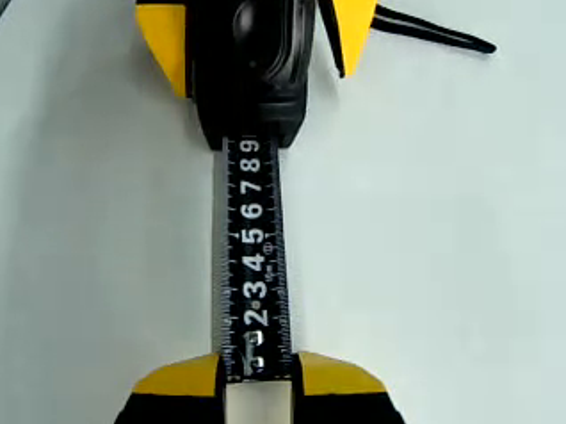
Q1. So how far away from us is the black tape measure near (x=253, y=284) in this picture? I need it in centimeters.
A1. From the lens, the black tape measure near (x=253, y=284) is about 13 cm away.

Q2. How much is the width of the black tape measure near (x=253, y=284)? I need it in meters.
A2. A grasp on the black tape measure near (x=253, y=284) requires a jaw opening of about 0.02 m.

